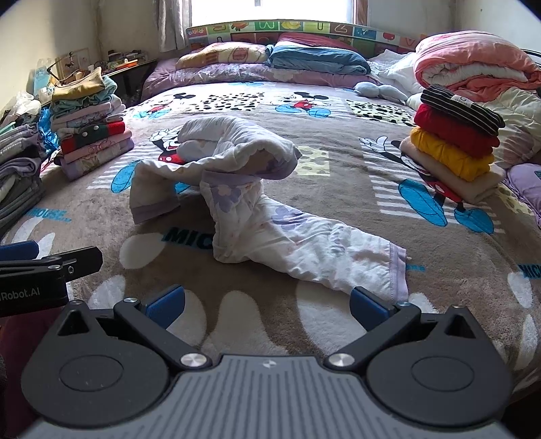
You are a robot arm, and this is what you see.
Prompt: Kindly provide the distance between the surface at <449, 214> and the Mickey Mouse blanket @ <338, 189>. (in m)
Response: 0.217 meters.

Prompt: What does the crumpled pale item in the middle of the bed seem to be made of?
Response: Fabric

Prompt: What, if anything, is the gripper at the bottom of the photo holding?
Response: Nothing

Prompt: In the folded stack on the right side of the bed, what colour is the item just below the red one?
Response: Yellow

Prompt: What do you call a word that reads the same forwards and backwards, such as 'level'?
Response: A word that reads the same in both directions is called a palindrome.

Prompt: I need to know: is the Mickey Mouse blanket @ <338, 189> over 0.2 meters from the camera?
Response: Yes.

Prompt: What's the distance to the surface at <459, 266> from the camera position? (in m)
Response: 0.282 meters.

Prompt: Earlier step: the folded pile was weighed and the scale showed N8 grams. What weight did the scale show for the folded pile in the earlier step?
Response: The scale showed N8 grams.

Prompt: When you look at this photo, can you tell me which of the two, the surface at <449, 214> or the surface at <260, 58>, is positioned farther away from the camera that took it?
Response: The surface at <260, 58>.

